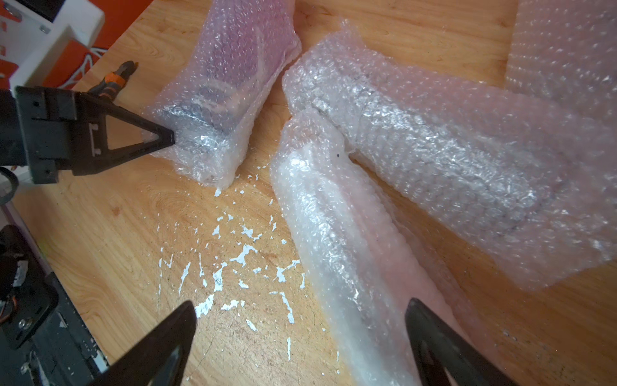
distance the surface at [456, 313] to the surface at [523, 146]: 13.7 centimeters
the surface at [456, 313] depth estimate: 18.9 centimeters
which nearer the surface at [439, 45] or the surface at [344, 277]: The surface at [344, 277]
